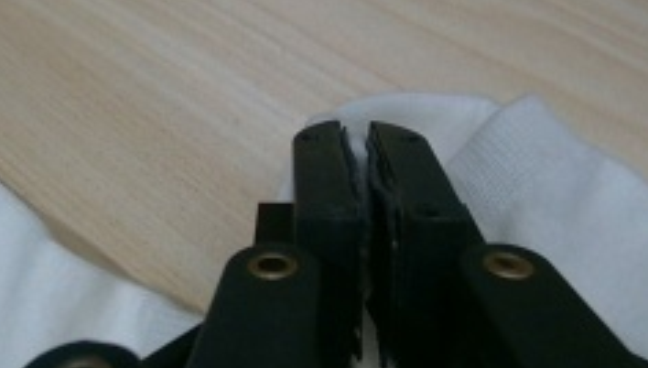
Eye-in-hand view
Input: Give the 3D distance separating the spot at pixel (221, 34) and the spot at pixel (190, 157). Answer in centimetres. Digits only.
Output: 3.7
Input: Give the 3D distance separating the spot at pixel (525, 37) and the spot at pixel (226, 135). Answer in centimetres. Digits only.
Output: 8.1
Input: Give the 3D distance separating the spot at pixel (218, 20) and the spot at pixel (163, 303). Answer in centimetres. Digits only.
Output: 8.0
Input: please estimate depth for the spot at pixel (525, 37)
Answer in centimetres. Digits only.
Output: 15.5
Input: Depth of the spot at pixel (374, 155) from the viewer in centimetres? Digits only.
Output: 9.8
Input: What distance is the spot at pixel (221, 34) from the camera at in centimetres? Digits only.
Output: 15.5
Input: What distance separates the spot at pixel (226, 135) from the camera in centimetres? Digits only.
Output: 14.4
